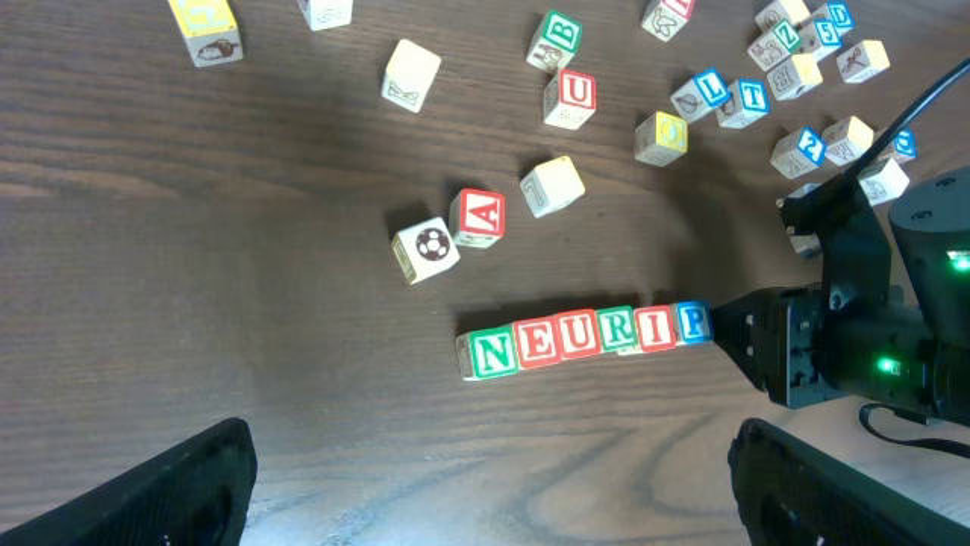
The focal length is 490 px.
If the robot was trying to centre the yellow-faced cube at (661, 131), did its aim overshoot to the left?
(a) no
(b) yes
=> (b) yes
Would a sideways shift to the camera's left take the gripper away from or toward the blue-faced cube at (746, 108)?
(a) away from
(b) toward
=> (a) away from
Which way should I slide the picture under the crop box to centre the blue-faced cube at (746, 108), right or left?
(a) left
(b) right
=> (a) left
